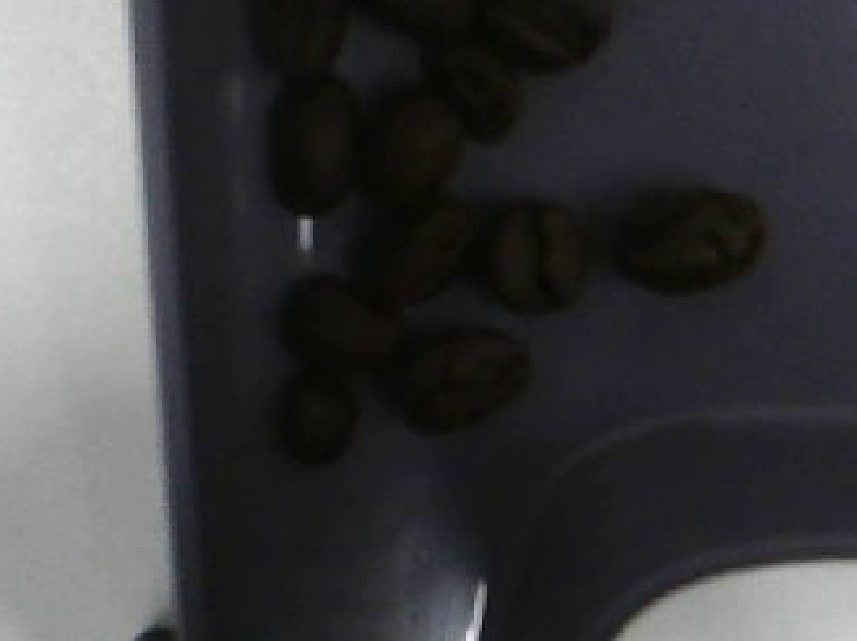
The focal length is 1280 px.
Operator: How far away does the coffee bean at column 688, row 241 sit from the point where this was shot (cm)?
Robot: Its depth is about 12.0 centimetres.
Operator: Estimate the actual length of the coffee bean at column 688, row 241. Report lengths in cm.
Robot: It measures roughly 1.3 centimetres.
